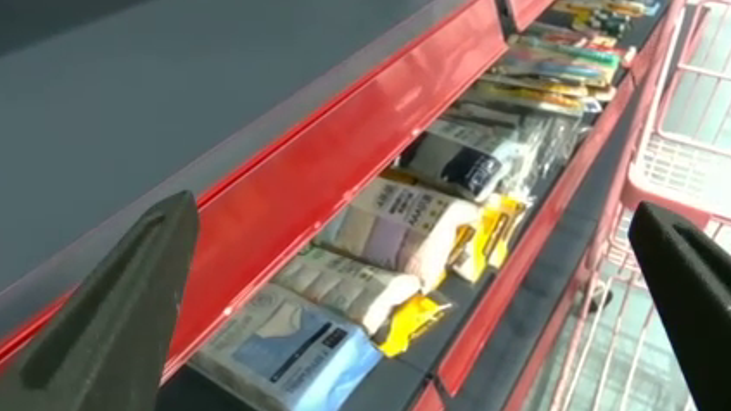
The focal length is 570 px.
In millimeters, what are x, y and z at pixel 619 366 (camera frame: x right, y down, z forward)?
(546, 350, 1226)

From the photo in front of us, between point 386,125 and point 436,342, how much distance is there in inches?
17.88

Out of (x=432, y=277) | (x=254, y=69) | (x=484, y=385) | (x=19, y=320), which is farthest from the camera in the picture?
(x=484, y=385)

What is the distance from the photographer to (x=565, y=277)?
50.75 inches

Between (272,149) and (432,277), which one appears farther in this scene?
(432,277)

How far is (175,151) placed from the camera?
21.3 cm

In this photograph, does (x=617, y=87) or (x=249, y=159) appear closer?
(x=249, y=159)

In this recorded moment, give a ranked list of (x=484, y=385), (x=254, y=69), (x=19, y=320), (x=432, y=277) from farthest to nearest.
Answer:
(x=484, y=385) > (x=432, y=277) > (x=254, y=69) > (x=19, y=320)

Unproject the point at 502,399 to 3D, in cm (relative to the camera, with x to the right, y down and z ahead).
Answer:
(25.1, 36.3, 105.7)

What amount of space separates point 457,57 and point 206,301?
7.87 inches

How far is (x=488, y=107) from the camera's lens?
97.3cm

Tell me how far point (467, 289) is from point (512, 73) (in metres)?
0.52

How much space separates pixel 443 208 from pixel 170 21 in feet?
1.57

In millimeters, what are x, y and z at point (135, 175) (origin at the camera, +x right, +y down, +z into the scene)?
(-81, -10, 203)

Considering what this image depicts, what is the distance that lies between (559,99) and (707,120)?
1.22 meters

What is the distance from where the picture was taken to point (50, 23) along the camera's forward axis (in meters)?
0.32

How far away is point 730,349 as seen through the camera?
0.10 metres

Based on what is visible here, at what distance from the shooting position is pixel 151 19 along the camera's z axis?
317 millimetres

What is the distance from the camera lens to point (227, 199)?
19.8cm

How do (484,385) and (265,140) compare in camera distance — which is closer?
(265,140)

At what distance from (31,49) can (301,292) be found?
0.45 m

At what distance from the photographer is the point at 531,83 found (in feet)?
3.55

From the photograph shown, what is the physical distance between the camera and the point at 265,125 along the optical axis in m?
0.22
